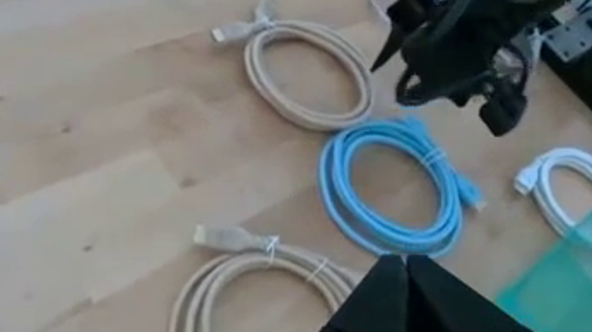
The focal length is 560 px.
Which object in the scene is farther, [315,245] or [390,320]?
[315,245]

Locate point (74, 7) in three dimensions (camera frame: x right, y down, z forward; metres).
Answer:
(-0.193, -0.139, 0.509)

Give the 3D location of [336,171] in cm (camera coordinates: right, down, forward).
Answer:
(3.7, 0.6, 48.8)

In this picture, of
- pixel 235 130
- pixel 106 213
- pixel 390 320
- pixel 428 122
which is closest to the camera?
pixel 390 320

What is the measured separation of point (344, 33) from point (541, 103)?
269 millimetres

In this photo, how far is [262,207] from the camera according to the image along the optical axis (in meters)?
0.458

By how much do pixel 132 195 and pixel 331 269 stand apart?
0.533 feet

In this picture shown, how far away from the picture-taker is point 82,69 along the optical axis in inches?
18.76

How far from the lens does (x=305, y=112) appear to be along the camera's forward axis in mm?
519

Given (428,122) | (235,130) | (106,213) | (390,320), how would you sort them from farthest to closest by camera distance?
1. (428,122)
2. (235,130)
3. (106,213)
4. (390,320)

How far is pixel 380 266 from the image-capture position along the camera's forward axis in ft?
0.328

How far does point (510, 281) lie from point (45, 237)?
39.0cm

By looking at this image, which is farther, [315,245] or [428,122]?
[428,122]

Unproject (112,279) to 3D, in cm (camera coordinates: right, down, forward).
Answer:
(-12.4, 7.8, 38.9)

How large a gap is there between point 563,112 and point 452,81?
37.2cm

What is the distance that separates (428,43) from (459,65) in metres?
0.028

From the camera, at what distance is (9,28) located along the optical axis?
1.559ft

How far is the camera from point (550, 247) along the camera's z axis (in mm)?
541

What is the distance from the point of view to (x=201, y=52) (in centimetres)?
52.9

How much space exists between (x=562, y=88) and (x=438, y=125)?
24.2 cm

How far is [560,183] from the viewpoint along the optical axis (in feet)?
1.956

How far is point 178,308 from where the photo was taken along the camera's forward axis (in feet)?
1.279

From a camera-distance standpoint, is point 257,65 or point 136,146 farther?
point 257,65
